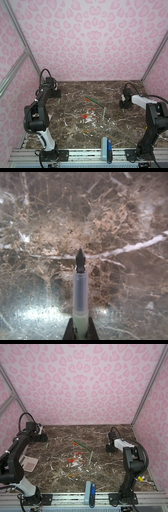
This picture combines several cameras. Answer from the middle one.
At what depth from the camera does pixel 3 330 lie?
10.5cm

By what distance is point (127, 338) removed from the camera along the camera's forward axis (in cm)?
10.9

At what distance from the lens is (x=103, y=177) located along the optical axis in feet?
0.299

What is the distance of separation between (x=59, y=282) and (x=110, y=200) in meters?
0.087

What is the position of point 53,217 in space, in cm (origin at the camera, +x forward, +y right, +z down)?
(9.4, -2.9, -3.4)

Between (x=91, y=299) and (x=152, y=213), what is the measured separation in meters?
0.096

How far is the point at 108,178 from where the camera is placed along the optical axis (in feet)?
0.300

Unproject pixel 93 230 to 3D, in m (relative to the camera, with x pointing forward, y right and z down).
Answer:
(0.096, 0.009, -0.022)

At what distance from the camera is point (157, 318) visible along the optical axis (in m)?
0.108

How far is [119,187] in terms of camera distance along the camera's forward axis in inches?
3.64

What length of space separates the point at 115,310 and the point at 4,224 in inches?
5.40

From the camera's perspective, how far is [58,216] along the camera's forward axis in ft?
0.307

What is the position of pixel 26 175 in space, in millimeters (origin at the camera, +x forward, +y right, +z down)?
(89, -52, -68)

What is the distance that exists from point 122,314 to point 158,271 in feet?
0.179

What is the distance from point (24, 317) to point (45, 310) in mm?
25

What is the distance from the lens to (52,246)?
3.80 inches

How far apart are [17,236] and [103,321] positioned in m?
0.120

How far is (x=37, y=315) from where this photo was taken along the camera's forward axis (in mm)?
104
